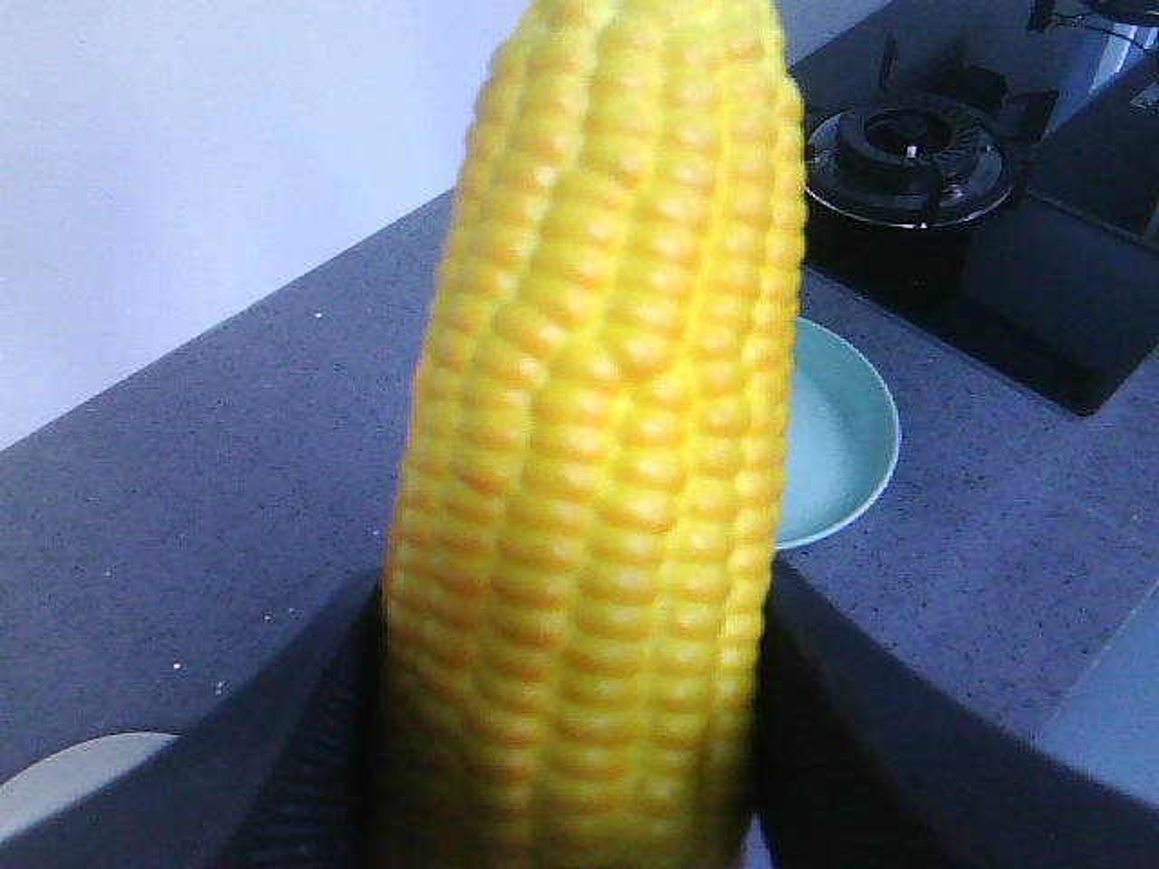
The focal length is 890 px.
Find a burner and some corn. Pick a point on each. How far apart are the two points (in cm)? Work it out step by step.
Burner: pixel (911, 162), depth: about 70.9 cm
Corn: pixel (589, 511), depth: about 9.1 cm
Offset across the image: about 34.0 cm
Depth offset = 70.9 - 9.1 = 61.8 cm
Total distance = sqrt(offset across the image^2 + depth offset^2) = sqrt(34.0^2 + 61.8^2) = 70.5 cm
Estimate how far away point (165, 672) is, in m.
0.52
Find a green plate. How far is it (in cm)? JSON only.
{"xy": [842, 411], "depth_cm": 58.8}
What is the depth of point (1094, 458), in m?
0.56
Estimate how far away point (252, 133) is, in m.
0.65
